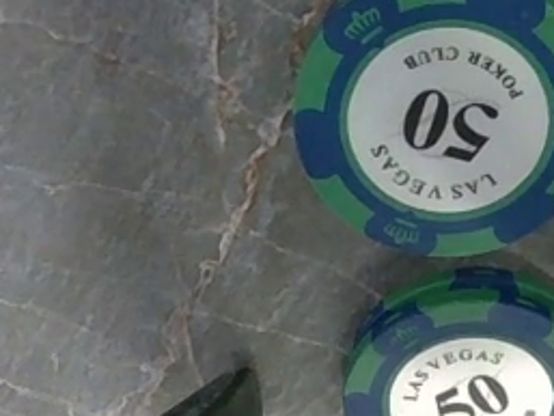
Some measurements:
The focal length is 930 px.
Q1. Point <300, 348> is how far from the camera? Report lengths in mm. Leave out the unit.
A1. 148

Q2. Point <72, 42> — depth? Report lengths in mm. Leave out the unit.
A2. 128

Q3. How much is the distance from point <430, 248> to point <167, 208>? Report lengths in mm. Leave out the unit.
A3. 38

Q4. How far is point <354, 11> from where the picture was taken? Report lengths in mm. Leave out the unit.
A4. 114

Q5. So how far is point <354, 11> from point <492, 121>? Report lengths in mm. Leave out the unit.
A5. 22

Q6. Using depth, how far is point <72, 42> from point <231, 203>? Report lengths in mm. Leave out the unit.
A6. 29

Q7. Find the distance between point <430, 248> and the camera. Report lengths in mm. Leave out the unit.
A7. 129

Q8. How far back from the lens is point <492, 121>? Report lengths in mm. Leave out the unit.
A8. 119

